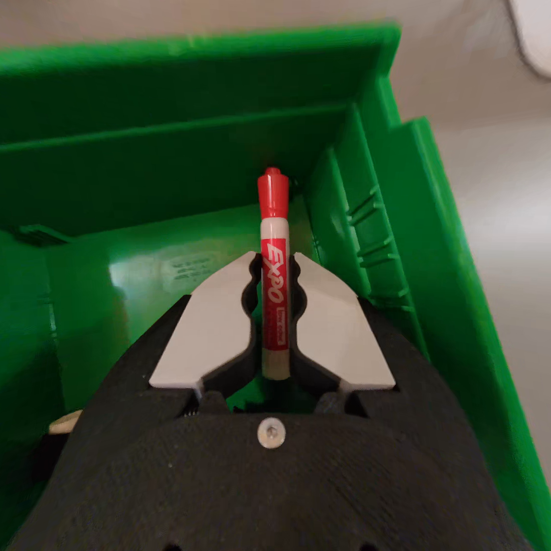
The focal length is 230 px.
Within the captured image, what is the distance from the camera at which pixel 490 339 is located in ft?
0.240

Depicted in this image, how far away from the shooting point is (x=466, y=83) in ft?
0.683

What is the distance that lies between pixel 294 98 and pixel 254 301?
90 millimetres

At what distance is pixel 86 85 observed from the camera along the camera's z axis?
0.246ft

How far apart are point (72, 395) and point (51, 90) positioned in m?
0.162

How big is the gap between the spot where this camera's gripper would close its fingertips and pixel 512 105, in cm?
27.1

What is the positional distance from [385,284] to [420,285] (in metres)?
0.019

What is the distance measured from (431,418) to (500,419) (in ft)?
0.131

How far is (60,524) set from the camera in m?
0.038

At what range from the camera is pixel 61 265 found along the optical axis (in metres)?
0.154

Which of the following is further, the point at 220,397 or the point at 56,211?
the point at 56,211

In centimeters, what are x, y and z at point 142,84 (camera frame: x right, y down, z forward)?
(-4.5, -6.5, 7.8)

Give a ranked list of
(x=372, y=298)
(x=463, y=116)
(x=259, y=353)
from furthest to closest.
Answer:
(x=463, y=116)
(x=259, y=353)
(x=372, y=298)

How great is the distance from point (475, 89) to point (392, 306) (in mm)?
244

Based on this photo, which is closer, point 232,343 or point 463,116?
point 232,343

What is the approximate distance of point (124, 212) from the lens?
0.145 metres

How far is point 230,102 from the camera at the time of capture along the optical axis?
92 mm

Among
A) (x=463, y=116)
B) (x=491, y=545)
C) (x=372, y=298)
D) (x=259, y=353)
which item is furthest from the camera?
(x=463, y=116)

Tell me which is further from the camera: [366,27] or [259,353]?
[259,353]

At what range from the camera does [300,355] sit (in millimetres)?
72

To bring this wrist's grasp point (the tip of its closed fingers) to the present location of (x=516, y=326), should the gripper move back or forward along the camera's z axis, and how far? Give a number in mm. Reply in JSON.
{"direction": "forward", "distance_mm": 44}

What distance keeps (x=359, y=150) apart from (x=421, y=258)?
5.7 cm

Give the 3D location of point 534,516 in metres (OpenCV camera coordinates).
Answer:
(0.079, 0.073, 0.071)

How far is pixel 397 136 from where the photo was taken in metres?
0.086

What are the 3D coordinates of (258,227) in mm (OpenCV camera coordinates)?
(-12, -35, 171)

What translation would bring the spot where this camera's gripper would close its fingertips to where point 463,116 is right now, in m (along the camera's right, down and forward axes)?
(0.168, -0.132, 0.060)

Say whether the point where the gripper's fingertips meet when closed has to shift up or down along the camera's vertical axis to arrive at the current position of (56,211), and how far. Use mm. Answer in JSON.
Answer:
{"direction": "up", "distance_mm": 26}
